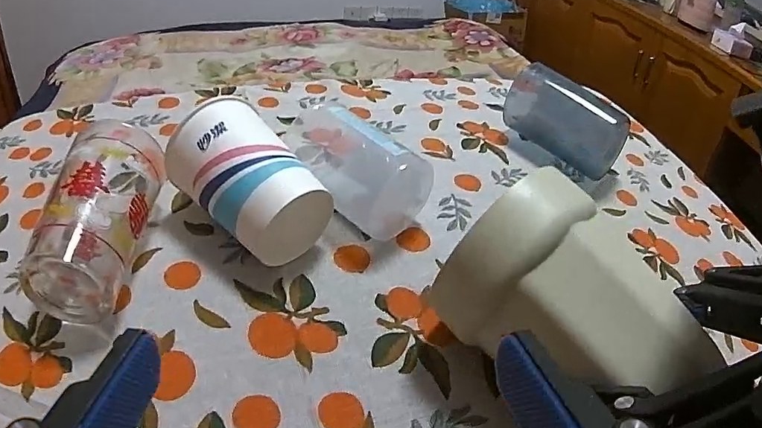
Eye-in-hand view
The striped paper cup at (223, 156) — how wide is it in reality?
2.1 inches

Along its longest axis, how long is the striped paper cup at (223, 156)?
4.0 inches

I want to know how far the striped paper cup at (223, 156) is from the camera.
9.3 inches

